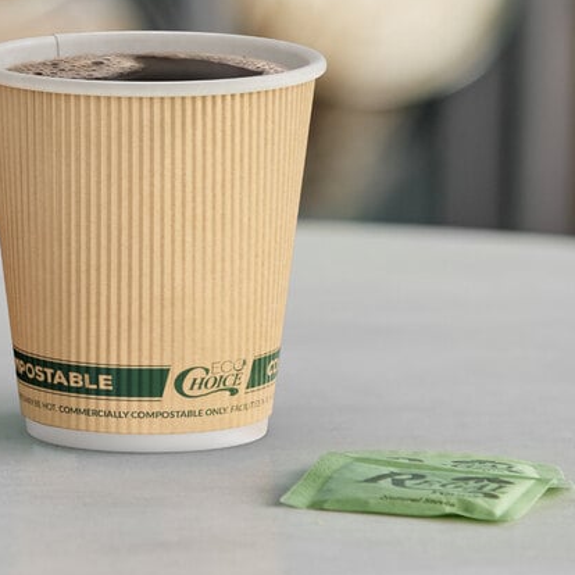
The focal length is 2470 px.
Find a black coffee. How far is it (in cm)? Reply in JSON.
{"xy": [150, 68], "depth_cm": 62.1}
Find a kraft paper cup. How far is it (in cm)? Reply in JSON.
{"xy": [145, 236], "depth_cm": 60.5}
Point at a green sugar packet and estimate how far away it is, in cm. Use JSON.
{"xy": [425, 485], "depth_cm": 57.6}
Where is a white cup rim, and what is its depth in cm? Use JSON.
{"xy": [146, 42], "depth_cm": 65.5}
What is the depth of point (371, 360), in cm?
69.9
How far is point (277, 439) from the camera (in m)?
0.621
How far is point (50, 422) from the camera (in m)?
0.615
